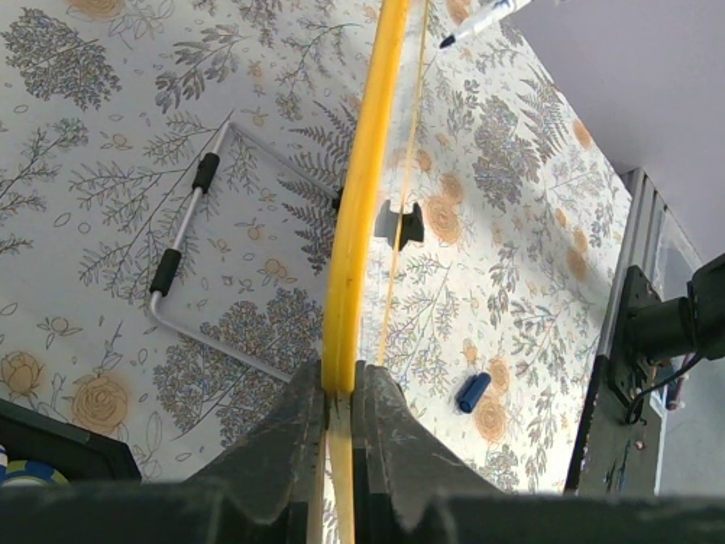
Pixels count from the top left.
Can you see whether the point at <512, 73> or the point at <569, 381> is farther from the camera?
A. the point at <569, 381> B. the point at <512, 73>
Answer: B
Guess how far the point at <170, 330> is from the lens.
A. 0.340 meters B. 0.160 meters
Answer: A
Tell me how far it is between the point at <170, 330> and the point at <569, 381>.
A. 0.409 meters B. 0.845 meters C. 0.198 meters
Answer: A
